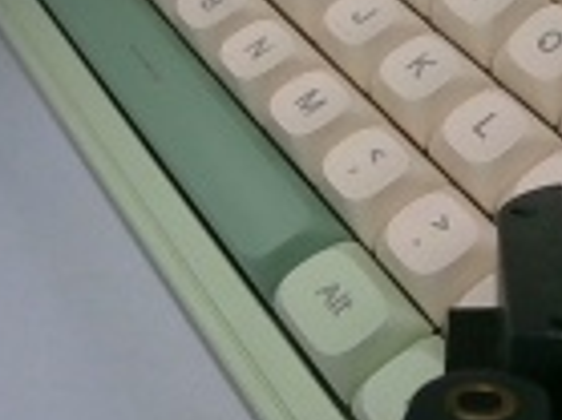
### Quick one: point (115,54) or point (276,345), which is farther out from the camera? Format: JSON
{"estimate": "point (115,54)"}

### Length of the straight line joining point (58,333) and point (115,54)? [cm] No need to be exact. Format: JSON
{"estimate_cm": 6}

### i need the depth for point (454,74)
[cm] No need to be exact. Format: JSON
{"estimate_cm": 15}

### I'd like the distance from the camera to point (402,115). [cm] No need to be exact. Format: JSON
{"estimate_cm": 15}

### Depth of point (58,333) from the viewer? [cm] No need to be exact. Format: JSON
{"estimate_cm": 19}

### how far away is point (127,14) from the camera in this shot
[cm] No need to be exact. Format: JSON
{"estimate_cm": 20}

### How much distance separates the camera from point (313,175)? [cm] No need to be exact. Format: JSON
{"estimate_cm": 16}

